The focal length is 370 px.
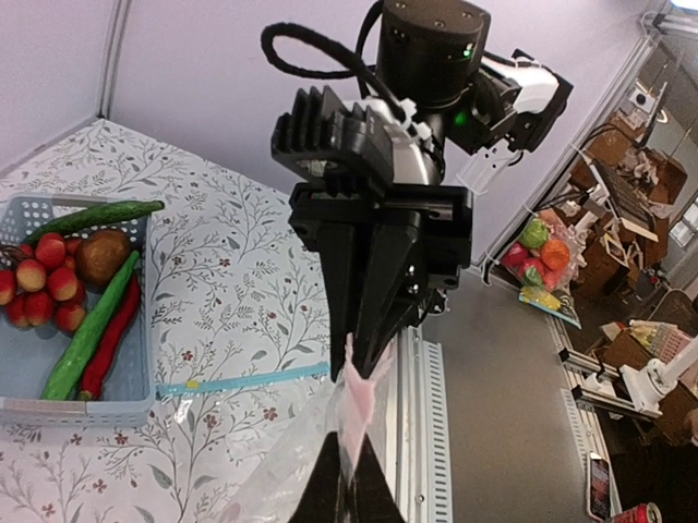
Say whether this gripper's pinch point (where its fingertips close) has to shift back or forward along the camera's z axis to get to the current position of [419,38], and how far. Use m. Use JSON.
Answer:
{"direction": "forward", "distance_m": 0.073}

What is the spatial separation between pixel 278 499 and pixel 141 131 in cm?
82.6

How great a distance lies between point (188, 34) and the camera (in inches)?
25.01

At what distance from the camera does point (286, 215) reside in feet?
2.359

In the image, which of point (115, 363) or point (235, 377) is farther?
point (235, 377)

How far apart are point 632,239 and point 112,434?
16.097 feet

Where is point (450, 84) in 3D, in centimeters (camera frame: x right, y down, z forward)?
(6.0, -9.8, 19.0)

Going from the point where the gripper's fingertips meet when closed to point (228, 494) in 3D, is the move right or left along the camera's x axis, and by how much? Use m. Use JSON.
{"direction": "left", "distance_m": 0.121}

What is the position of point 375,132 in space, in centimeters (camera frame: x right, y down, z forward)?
(1.1, -4.4, 12.6)

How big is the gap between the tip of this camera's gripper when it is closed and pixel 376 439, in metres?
0.395

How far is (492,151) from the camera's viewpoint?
495 mm

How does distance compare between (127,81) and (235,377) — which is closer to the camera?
(235,377)

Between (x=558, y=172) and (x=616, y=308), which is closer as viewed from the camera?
(x=558, y=172)

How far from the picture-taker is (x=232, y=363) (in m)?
0.439

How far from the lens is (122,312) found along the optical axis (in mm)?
390

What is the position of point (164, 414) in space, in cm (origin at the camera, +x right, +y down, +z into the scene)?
(-19.8, 17.3, 34.9)

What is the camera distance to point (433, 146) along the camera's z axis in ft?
0.731

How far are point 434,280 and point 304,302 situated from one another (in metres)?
0.377

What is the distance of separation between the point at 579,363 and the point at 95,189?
1.091 metres

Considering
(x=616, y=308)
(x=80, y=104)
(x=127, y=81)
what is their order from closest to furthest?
(x=80, y=104) < (x=127, y=81) < (x=616, y=308)

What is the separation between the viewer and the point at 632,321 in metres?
1.206

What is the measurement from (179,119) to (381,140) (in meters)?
0.776

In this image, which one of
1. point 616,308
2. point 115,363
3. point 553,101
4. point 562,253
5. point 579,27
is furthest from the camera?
point 616,308

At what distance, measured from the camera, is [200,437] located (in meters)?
0.350

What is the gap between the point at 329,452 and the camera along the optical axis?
7.9 centimetres

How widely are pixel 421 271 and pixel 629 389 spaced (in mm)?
974

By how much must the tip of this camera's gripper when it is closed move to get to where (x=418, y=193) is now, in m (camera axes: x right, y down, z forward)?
(0.036, -0.084, 0.090)
